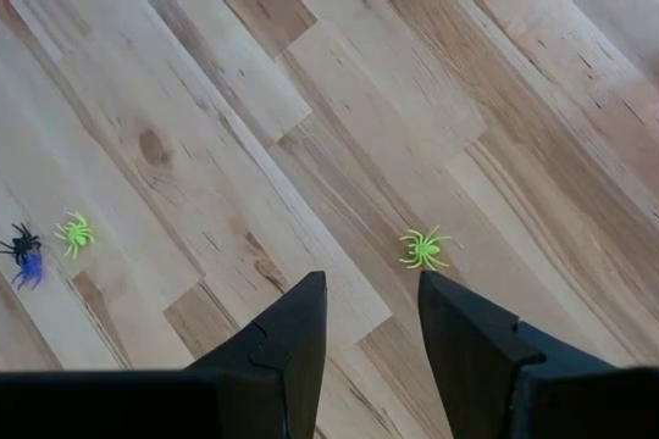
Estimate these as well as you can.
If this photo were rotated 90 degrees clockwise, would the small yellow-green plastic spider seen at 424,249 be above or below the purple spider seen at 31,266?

Below

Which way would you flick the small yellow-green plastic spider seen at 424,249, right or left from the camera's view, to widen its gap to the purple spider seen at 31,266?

Right

